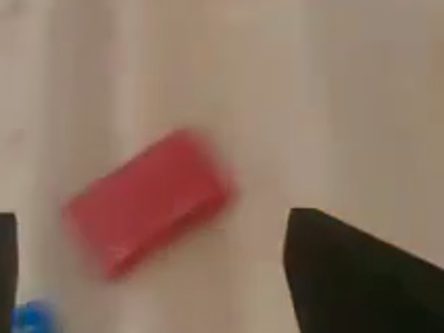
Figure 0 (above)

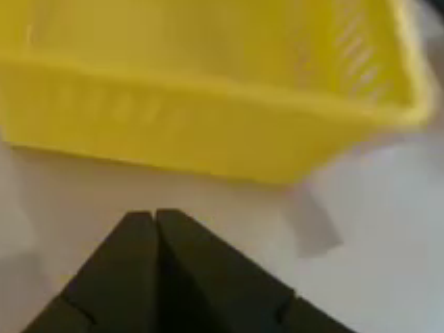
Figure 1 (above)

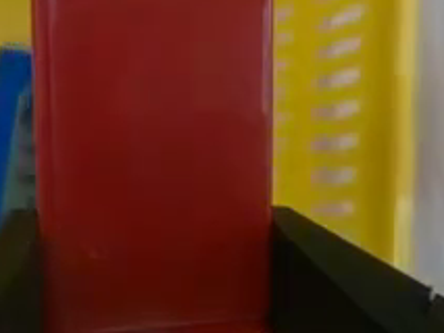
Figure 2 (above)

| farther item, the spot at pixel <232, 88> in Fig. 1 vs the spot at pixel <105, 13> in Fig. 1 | The spot at pixel <105, 13> in Fig. 1 |
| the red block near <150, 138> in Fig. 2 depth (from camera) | 0.094 m |
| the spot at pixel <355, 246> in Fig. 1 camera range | 0.215 m |
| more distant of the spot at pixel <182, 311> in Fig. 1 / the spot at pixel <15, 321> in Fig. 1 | The spot at pixel <15, 321> in Fig. 1 |
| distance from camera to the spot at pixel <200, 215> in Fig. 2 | 0.097 m |
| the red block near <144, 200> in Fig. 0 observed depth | 0.270 m |
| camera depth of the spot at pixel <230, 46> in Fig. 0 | 0.316 m |
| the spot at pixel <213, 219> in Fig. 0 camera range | 0.282 m |
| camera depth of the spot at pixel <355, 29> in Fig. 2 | 0.152 m |
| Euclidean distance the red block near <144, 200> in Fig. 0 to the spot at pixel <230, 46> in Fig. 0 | 0.090 m |
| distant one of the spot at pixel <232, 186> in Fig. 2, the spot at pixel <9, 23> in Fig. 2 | The spot at pixel <9, 23> in Fig. 2 |
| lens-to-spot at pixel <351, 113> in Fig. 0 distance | 0.298 m |
